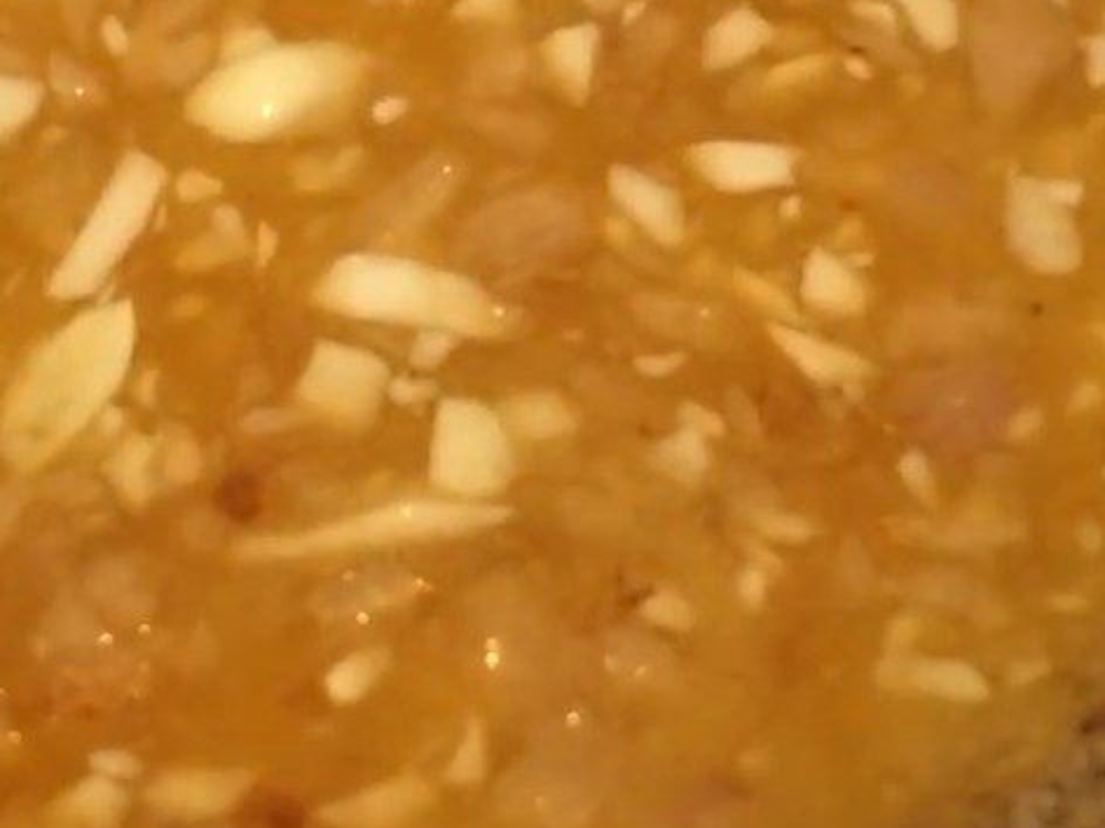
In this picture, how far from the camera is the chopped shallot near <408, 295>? 22.4 centimeters
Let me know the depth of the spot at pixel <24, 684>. 21.3 centimeters
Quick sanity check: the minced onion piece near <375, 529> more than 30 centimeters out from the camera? No
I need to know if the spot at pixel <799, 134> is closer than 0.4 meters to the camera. Yes
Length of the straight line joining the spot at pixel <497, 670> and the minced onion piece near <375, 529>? 1.1 centimeters
